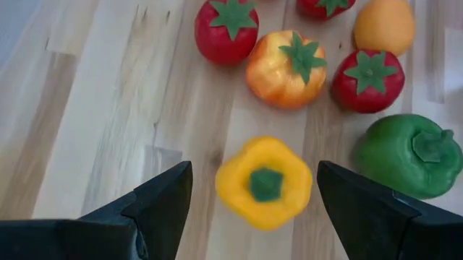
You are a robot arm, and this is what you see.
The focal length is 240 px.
- the yellow pepper @ column 264, row 178, width
Measure in mm. Just the number.
= 66
- distance from camera to the orange @ column 385, row 24 in mm? Just the number.
= 250
- Based on this photo, what's the distance between the yellow pepper @ column 264, row 178 and the orange @ column 385, row 24 in mm? Just the number.
= 218
- How far back from the lens is the yellow pepper @ column 264, row 178 in mm? Just the number.
= 180
